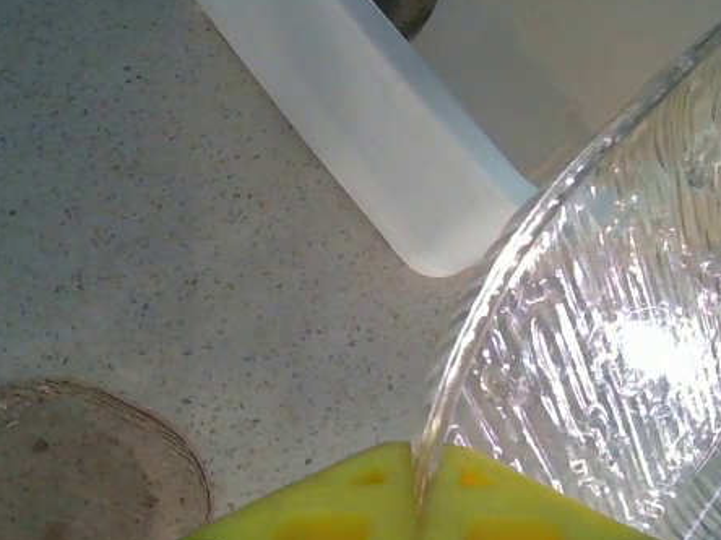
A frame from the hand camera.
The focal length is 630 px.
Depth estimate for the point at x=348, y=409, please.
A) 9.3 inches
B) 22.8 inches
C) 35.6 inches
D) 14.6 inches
D
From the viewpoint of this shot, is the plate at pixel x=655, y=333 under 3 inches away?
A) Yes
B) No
B
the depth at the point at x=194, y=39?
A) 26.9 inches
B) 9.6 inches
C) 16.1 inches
C
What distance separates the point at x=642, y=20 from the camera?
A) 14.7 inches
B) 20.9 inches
A
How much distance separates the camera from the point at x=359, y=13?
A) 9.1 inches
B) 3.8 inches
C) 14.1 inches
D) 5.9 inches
A
